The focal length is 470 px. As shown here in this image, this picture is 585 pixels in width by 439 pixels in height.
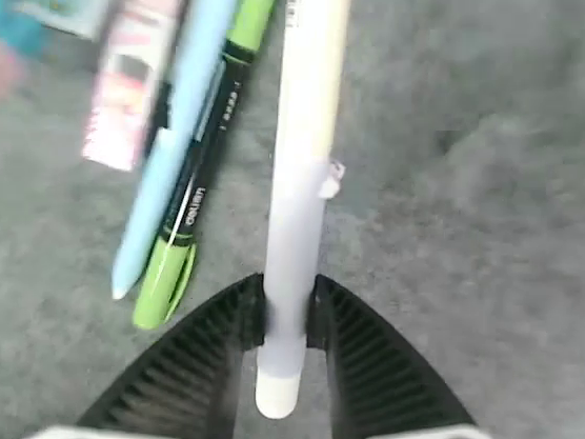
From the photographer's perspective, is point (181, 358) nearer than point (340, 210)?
Yes

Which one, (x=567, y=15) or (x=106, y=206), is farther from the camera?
(x=106, y=206)

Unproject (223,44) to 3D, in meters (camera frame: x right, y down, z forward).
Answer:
(-0.022, -0.056, 0.154)

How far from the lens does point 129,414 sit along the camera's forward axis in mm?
83

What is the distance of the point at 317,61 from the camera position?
0.10 meters

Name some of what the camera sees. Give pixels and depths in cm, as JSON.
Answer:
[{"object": "white pen", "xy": [308, 153], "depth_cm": 10.7}]

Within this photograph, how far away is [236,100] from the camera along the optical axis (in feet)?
0.53

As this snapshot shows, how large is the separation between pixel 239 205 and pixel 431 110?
0.256ft

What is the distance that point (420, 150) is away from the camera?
0.17 meters

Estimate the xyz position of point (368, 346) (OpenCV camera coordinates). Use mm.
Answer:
(17, 28, 102)

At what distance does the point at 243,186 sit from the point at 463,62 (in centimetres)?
8.8

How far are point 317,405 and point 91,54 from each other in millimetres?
166

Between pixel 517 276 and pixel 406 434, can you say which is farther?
pixel 517 276

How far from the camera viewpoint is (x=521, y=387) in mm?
205

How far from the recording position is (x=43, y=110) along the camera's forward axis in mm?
172

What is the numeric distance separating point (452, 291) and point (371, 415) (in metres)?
0.12

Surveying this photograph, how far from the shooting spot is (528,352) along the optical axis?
19.8 cm

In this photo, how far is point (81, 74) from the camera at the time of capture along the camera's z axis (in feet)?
0.54
